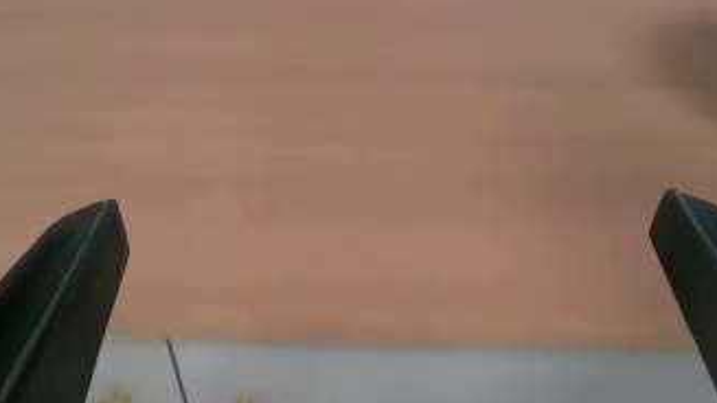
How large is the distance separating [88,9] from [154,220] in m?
0.305

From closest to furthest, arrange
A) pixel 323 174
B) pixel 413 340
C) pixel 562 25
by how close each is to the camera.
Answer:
pixel 413 340, pixel 323 174, pixel 562 25

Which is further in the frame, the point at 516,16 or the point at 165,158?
the point at 516,16

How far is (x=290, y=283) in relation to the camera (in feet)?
1.173

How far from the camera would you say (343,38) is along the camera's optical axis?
575 millimetres

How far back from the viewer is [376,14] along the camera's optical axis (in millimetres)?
610

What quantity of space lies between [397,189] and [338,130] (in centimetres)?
7.2

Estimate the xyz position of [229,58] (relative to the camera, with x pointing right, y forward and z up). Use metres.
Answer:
(-0.098, 0.547, 0.109)

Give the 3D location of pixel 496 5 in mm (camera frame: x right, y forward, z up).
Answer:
(117, 628, 168)

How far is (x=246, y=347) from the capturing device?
0.351m

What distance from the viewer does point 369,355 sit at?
35.7cm

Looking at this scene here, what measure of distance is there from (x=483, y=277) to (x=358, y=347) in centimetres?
7.5

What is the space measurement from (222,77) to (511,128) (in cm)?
20.8

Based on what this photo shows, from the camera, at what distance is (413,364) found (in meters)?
0.361

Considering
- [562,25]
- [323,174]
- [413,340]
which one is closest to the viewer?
[413,340]

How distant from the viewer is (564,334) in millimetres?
335

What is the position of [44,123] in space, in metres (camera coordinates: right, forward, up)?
(-0.209, 0.474, 0.052)

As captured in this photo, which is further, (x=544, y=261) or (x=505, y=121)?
(x=505, y=121)

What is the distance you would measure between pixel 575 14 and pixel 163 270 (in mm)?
421

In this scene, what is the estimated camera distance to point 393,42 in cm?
56.9

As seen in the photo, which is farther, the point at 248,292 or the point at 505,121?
the point at 505,121

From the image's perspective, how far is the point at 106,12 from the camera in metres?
0.613

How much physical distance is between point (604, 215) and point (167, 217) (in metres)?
0.243
